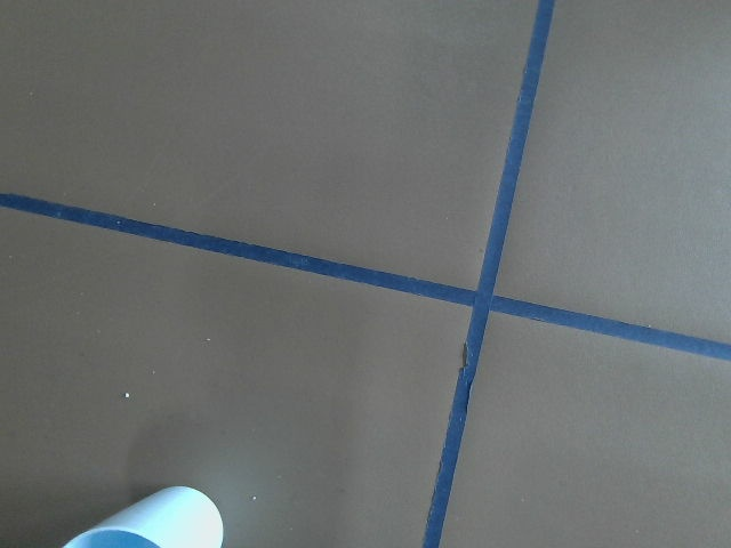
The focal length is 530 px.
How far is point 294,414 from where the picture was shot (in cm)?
34.4

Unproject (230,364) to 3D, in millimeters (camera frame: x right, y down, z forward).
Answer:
(-90, 61, 347)

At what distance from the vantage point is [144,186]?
352 millimetres

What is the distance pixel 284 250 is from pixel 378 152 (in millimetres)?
89

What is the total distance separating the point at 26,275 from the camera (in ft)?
1.165

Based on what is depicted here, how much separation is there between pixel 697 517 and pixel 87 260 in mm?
427

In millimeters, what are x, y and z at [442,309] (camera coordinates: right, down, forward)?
(49, 24, 341)

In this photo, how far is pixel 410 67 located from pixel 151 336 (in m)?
0.246

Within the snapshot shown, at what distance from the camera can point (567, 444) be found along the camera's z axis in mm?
335

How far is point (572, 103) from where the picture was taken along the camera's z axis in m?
0.339

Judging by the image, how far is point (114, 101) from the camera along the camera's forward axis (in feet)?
1.162

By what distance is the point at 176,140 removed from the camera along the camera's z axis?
35.2 centimetres

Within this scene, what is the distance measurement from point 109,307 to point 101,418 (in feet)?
0.242

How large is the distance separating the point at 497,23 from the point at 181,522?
36.0 centimetres

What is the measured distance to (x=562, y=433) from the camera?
33.5 cm

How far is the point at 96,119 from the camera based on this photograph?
35.5 centimetres

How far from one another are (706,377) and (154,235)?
0.367 meters

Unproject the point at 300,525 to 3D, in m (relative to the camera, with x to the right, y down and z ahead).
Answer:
(-0.043, 0.165, 0.343)
